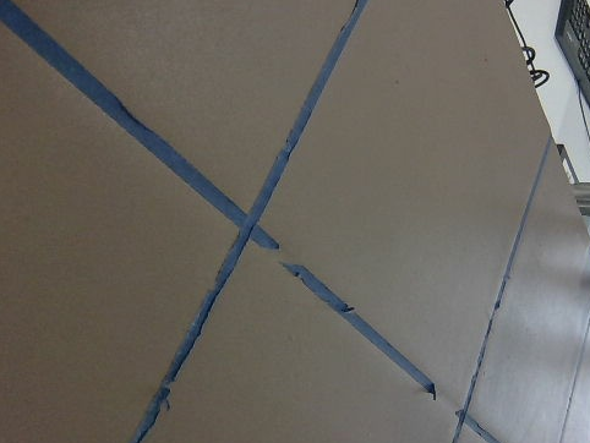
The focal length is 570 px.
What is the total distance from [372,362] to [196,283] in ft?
0.67

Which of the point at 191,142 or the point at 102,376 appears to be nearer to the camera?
the point at 102,376

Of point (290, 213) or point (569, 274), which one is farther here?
point (569, 274)

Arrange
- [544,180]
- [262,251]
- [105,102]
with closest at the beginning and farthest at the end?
[105,102]
[262,251]
[544,180]

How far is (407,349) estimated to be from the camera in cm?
51.6

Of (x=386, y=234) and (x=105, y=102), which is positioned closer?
(x=105, y=102)

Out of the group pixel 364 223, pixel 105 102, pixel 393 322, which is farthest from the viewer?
pixel 393 322

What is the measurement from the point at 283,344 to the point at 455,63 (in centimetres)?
32.6

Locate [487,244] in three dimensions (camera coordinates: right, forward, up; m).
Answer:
(0.217, 0.630, -0.026)

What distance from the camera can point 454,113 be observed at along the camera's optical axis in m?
0.55

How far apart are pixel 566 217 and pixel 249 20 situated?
2.173ft

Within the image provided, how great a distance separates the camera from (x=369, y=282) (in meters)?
0.46

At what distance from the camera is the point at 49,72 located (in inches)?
10.42

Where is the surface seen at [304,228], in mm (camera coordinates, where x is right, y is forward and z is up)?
(7, 399, -5)

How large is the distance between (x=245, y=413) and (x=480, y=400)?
0.38 m

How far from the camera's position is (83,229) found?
0.28m

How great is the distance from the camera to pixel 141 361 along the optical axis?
1.017 feet

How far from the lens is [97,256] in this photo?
11.30 inches

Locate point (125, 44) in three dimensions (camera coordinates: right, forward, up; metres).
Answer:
(-0.084, 0.291, 0.088)

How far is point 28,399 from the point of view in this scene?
0.877 feet

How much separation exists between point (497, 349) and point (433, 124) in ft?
1.02

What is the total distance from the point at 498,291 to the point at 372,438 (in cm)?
27.4

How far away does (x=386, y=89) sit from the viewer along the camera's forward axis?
0.46m
